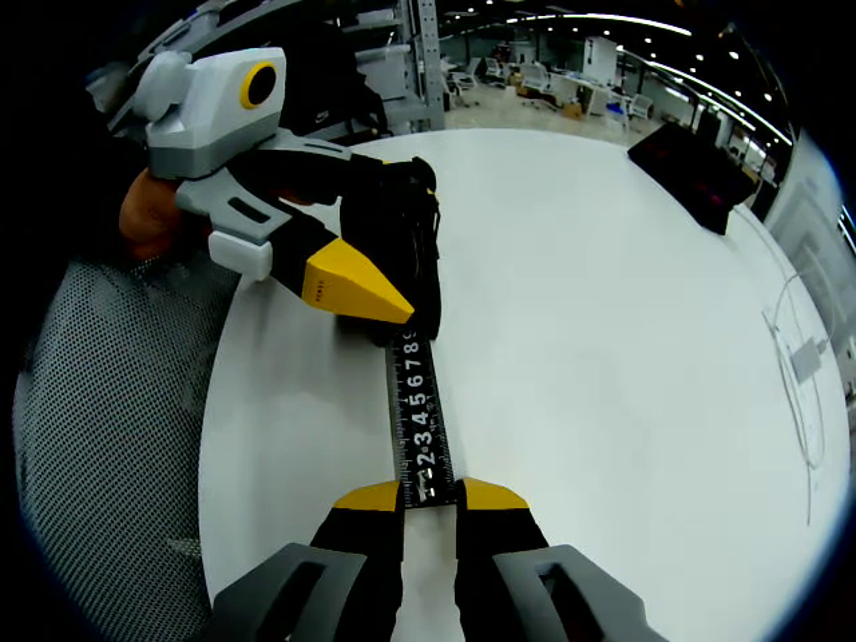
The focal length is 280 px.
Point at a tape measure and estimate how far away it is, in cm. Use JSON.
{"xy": [420, 442], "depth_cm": 11.4}
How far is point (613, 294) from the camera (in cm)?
17.2
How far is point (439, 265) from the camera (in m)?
0.20
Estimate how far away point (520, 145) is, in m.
0.31
